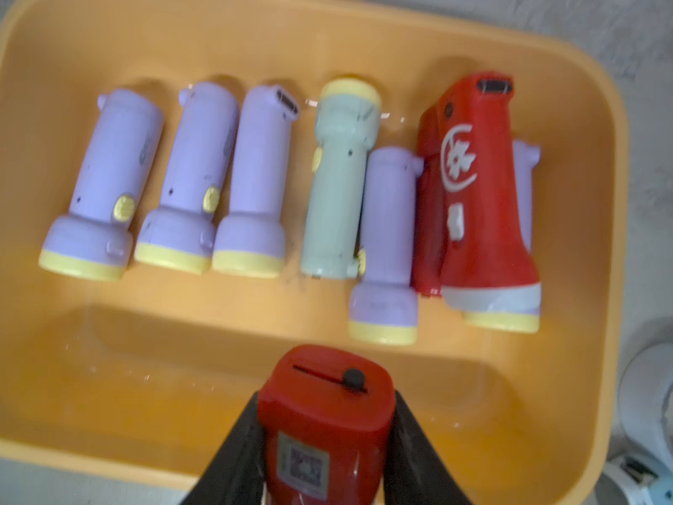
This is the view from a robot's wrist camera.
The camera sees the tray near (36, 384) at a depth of 168 millimeters.
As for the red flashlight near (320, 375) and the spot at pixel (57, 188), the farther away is the spot at pixel (57, 188).
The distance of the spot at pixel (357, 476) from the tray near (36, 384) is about 217 millimeters.
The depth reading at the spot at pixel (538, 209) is 209 millimeters.
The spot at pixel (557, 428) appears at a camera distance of 172 millimeters.
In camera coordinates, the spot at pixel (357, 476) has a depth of 69 millimeters.
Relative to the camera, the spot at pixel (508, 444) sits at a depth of 187 millimeters.
